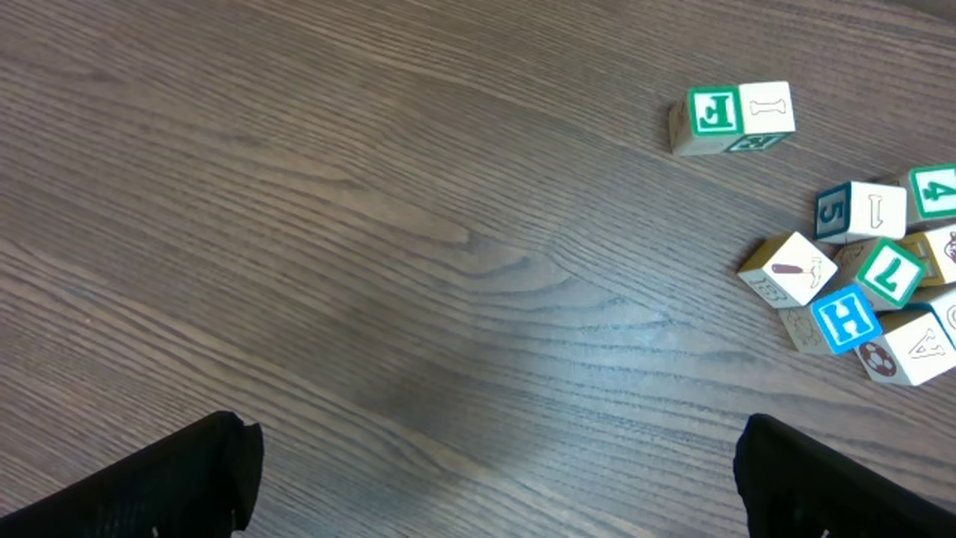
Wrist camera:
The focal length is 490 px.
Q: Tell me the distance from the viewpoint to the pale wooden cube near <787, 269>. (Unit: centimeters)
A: Approximately 26.5 cm.
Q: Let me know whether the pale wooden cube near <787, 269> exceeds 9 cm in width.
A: No.
